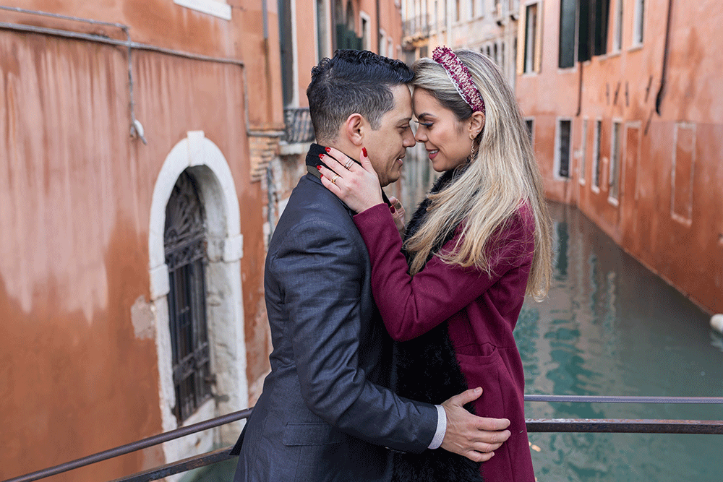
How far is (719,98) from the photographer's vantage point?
8688mm

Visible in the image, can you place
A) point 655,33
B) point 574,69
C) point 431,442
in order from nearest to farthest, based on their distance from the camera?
point 431,442
point 655,33
point 574,69

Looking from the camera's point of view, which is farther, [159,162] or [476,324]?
[159,162]

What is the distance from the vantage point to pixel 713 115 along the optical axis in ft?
29.2

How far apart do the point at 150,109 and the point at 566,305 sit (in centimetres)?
849

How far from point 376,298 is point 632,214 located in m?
12.5

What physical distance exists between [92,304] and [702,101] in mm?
8279

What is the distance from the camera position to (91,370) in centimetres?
463

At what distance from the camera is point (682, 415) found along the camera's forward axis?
7652 millimetres

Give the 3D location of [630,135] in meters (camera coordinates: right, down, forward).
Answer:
(5.18, -2.03, 13.18)

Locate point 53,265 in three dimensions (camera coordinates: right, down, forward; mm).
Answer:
(-1923, 154, 4281)

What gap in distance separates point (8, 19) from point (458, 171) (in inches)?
124

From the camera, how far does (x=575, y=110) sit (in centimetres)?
1834

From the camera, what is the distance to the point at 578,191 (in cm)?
1827

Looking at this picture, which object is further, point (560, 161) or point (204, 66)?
point (560, 161)

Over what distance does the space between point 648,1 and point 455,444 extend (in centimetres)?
1219

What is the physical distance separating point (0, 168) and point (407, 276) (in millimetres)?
3066

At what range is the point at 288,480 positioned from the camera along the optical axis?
1.61 meters

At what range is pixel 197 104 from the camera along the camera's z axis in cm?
623

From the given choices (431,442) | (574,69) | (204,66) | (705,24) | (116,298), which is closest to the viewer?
(431,442)

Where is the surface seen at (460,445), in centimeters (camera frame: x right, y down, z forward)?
(24, 50, 169)

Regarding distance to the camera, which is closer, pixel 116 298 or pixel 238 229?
pixel 116 298

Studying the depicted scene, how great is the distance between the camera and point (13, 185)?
12.9 ft
